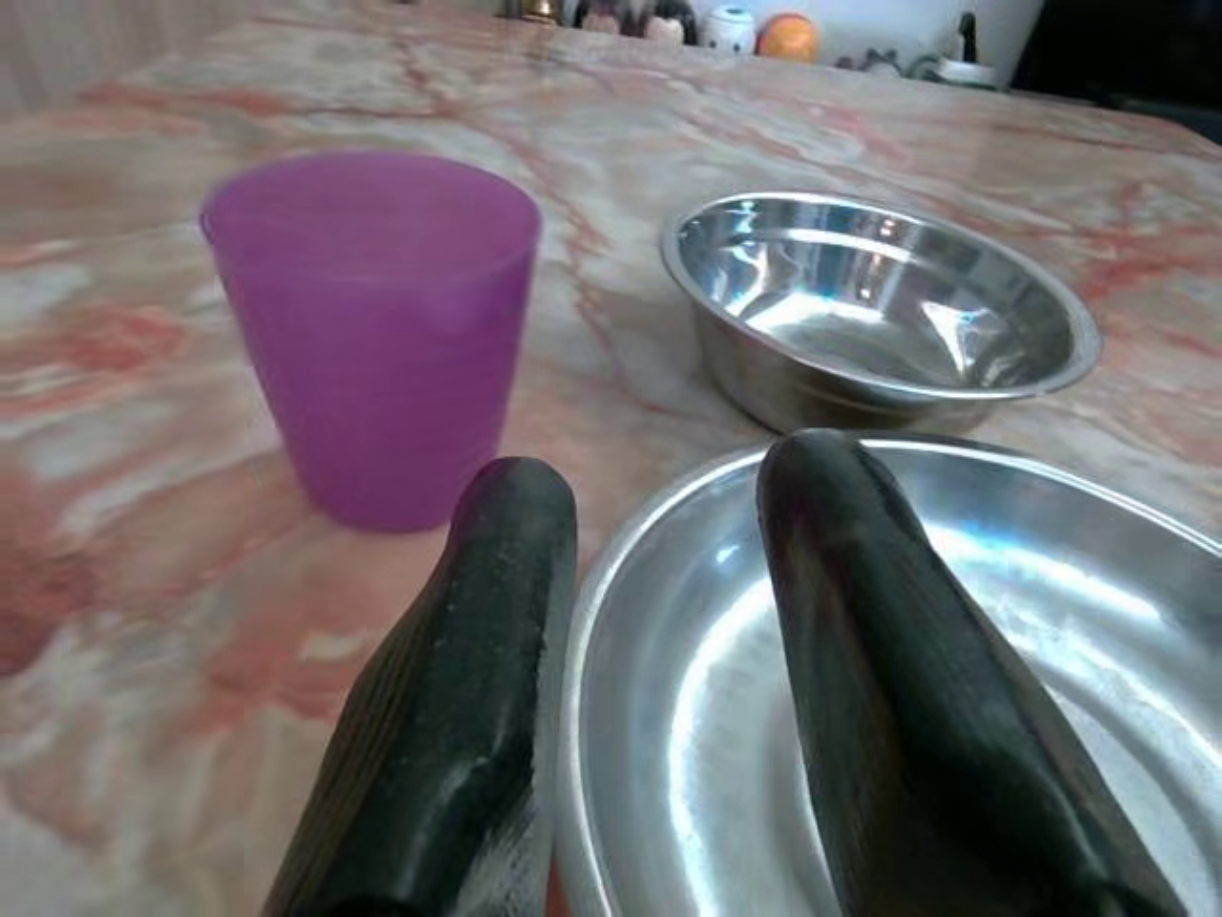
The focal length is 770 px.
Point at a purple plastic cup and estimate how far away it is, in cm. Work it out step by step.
Location: (405, 344)
Opposite edges: (235, 312), (513, 364)
Apparent size = sqrt((513 - 235)**2 + (364 - 312)**2) = 283 px
Physical size ~ 6.3 cm
Depth = focal length * physical size / apparent size = 770 * 6.3 / 283 = 17.1 cm
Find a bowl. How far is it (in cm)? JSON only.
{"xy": [850, 314], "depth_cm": 31.9}
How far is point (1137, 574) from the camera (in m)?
0.203
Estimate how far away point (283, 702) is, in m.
0.172
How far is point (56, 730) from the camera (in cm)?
16.2
